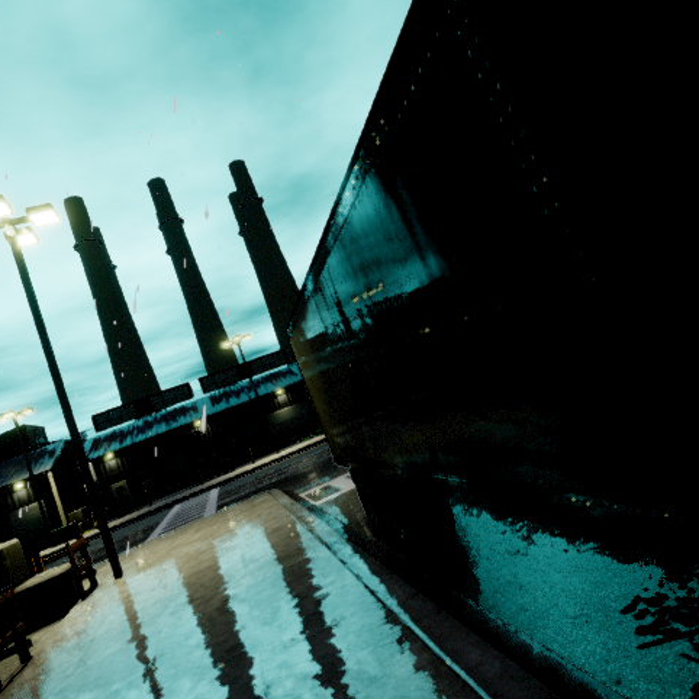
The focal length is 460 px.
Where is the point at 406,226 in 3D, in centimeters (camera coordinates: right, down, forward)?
(40, -88, 330)

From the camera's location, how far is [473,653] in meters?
3.35

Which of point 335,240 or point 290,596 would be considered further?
point 290,596

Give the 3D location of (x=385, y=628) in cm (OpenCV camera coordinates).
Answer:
(30, 246, 418)

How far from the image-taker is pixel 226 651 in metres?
4.91

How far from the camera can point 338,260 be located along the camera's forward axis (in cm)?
489

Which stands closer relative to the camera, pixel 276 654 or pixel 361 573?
pixel 276 654

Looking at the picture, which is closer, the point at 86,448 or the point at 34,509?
the point at 34,509

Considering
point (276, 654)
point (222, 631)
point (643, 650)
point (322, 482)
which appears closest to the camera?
point (643, 650)

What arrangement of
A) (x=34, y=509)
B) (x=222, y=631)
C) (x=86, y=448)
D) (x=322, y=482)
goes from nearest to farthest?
(x=222, y=631) → (x=322, y=482) → (x=34, y=509) → (x=86, y=448)

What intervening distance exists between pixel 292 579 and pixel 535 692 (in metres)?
4.20

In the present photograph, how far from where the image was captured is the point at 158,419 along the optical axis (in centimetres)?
4694

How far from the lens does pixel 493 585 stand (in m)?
4.79

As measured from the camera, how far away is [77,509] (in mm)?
37005

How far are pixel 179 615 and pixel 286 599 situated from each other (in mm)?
2094

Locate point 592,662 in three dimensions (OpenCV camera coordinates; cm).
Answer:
(164, 212, 329)

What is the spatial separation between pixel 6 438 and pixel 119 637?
4329 cm

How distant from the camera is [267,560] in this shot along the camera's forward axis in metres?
7.76

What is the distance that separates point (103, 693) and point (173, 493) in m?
40.0

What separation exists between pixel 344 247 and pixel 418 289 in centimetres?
139

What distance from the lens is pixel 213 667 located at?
184 inches

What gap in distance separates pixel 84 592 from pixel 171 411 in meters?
40.5

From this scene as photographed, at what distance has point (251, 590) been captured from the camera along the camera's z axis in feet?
21.5
